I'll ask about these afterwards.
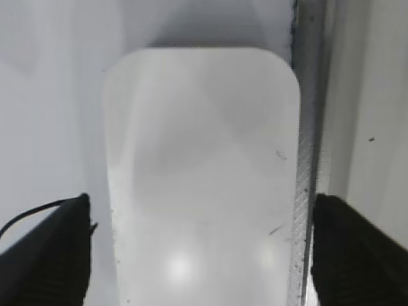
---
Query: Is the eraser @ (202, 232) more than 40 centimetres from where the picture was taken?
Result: no
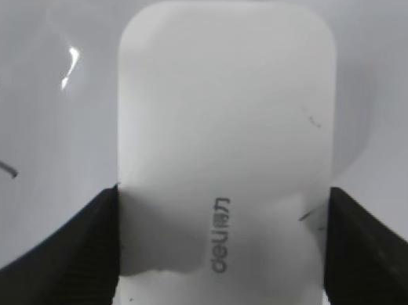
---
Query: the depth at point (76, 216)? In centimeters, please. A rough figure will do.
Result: 10 centimetres
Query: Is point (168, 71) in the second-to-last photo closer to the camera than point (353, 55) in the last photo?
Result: yes
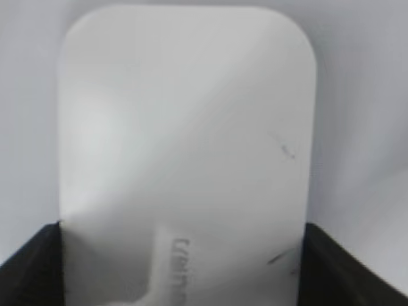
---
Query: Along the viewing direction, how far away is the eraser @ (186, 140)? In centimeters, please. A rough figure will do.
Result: 10 centimetres
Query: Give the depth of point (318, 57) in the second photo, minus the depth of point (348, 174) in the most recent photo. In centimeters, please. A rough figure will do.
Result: -4 centimetres
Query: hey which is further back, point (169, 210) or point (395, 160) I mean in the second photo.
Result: point (395, 160)
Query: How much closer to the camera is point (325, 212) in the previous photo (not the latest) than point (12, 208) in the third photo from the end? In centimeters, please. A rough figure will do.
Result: 8 centimetres
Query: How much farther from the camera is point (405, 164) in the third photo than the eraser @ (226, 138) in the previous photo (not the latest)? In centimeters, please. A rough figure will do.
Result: 4 centimetres
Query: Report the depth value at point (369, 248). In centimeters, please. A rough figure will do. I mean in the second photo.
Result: 8 centimetres
